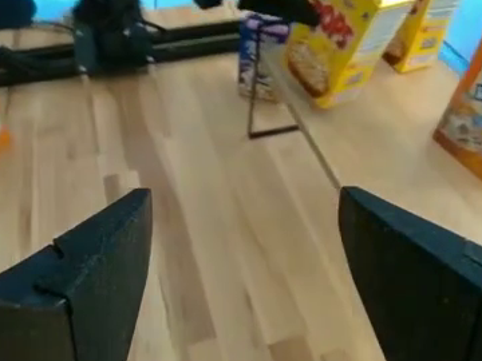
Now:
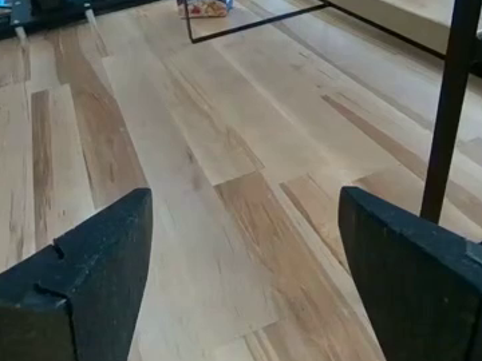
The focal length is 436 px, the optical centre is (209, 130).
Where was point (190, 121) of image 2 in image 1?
[248, 255]
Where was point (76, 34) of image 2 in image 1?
[138, 88]
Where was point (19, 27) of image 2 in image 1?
[84, 75]
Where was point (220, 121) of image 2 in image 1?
[274, 262]
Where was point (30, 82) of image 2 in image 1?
[100, 157]
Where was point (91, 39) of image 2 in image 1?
[153, 102]
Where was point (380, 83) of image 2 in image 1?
hidden
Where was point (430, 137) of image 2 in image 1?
hidden
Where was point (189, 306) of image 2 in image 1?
out of view
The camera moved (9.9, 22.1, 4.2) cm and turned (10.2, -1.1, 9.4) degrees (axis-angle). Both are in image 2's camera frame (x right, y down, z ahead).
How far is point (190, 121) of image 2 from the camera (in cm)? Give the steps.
Same point in image 1: (248, 255)
Lens distortion: small
With the camera's turn undone = (248, 255) rotated by (-10.2, 1.1, -9.4) degrees = (287, 335)
Disparity in y = 335 - 121 = 214 px
Pixels from centre = 335 - 130 = 205 px
Depth = (focal length * move down - pixels from centre * move ahead) / disparity = (436 * 22.1 - 205 * 4.2) / 214 = (9635.6 - 861) / 214 = 8774.6 / 214 = 41.0 cm
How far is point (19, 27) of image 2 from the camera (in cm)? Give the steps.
Same point in image 1: (84, 75)
Lens distortion: small
With the camera's turn undone = (84, 75) rotated by (-10.2, 1.1, -9.4) degrees = (92, 173)
Disparity in y = 173 - 27 = 146 px
Pixels from centre = 173 - 130 = 43 px
Depth = (focal length * move down - pixels from centre * move ahead) / disparity = (436 * 22.1 - 43 * 4.2) / 146 = (9635.6 - 180.6) / 146 = 9455 / 146 = 64.8 cm
